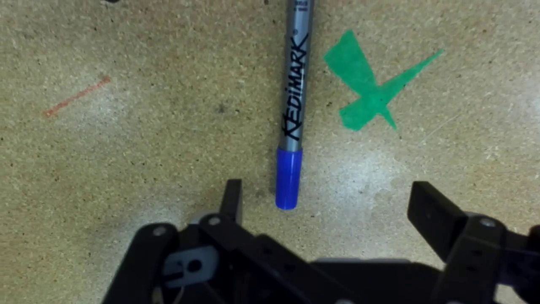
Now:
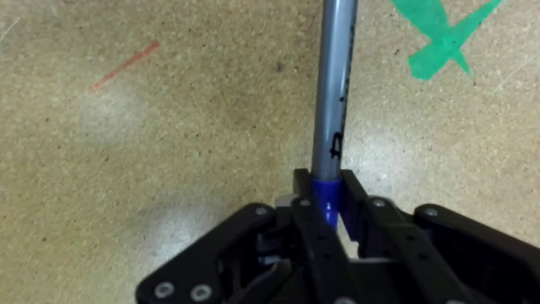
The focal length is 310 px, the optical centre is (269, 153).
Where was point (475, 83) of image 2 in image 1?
[400, 137]
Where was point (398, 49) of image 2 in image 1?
[330, 101]
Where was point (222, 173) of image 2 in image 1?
[166, 199]
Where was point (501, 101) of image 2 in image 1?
[425, 155]
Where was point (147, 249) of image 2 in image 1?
[92, 265]
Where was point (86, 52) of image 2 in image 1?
[42, 82]
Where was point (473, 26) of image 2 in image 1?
[398, 87]
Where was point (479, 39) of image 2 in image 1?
[403, 99]
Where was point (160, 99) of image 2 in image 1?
[110, 128]
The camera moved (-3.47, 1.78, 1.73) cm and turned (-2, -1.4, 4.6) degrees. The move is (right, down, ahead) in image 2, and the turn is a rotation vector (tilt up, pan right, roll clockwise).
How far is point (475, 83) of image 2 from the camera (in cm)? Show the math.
Match in image 1: (400, 137)
Lens distortion: small
Corrected for the turn = (400, 137) rotated by (2, 1.4, -4.6) degrees = (407, 115)
Shift in x = 407 - 475 = -68 px
Pixels from centre = 407 - 269 = 138 px
Depth = (focal length * move right - pixels from centre * move ahead) / shift = (310 * (-3.47) - 138 * 1.73) / (-68) = (-1075.7 - 238.74) / (-68) = -1314.44 / (-68) = 19.3 cm
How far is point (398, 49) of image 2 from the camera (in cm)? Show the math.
Match in image 1: (330, 101)
Lens distortion: small
Corrected for the turn = (330, 101) rotated by (2, 1.4, -4.6) degrees = (333, 84)
Shift in x = 333 - 398 = -65 px
Pixels from centre = 333 - 269 = 64 px
Depth = (focal length * move right - pixels from centre * move ahead) / shift = (310 * (-3.47) - 64 * 1.73) / (-65) = (-1075.7 - 110.72) / (-65) = -1186.42 / (-65) = 18.3 cm
